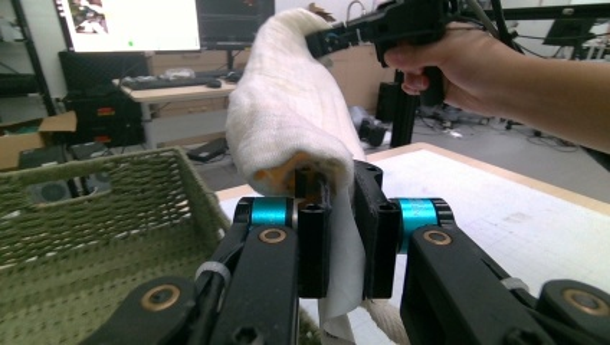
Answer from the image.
Check whether the distance from the camera to the spot at x=215, y=66 is below 1 m. (Y/N) N.
how far away is the spot at x=194, y=128 from the camera in this shot
Report lengths in meters. Round it. Answer in a sentence. Judging by eye, the spot at x=194, y=128 is 2.0 m from the camera.
Depth reading at the spot at x=46, y=97, in meters? Round it. Answer in a sentence. Measured from the camera, the spot at x=46, y=97 is 2.4 m away.
